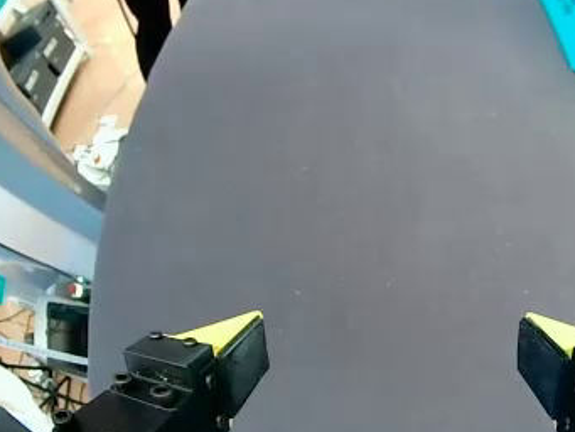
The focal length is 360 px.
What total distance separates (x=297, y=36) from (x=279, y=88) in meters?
0.101

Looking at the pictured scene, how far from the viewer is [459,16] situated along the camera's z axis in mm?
435

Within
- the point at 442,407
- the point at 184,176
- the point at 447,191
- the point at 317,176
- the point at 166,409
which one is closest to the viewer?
the point at 166,409

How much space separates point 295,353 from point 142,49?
1167 millimetres

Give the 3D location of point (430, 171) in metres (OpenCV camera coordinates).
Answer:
(0.154, -0.048, 0.360)

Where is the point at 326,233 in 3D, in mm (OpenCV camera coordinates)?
(39, 18, 362)

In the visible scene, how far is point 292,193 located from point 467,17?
15.06 inches

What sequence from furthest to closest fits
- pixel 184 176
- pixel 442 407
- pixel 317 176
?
1. pixel 184 176
2. pixel 317 176
3. pixel 442 407

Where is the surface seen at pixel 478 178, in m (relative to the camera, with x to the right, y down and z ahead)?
(0.206, -0.041, 0.346)

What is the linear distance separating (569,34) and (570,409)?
558 millimetres

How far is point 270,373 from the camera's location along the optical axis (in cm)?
32.7

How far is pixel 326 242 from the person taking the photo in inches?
14.13

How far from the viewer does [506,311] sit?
0.295 meters

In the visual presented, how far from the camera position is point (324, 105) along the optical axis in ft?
1.366

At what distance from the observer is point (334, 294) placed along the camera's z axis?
340mm

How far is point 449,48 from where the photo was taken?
1.361 ft

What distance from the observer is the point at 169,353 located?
8.5 centimetres

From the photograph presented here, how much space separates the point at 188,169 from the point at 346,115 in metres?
0.203

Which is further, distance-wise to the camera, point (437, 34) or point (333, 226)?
point (437, 34)

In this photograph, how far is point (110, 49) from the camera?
5.736 ft

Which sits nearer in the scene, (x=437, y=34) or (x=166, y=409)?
(x=166, y=409)

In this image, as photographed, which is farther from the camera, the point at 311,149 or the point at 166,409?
the point at 311,149

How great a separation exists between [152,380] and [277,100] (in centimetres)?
39.9
